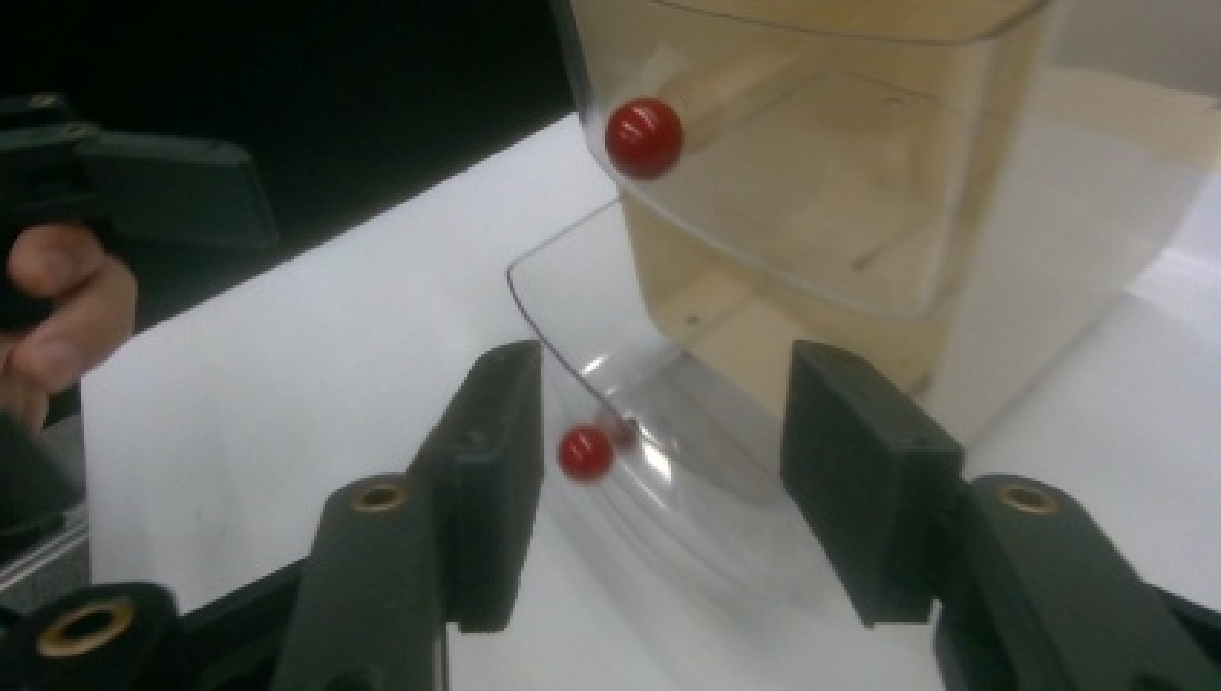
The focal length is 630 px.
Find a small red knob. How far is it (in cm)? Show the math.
Position in the image: (643, 125)
Endpoints: (645, 99), (645, 177)
Span in pixels = 177 - 99 = 78 px
Real span ≈ 1.6 cm
Depth = focal length × real span / span in pixels = 630 × 1.6 / 78 = 12.9 cm
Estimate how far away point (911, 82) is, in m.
0.095
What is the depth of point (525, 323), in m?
0.302
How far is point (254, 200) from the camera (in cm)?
14.9
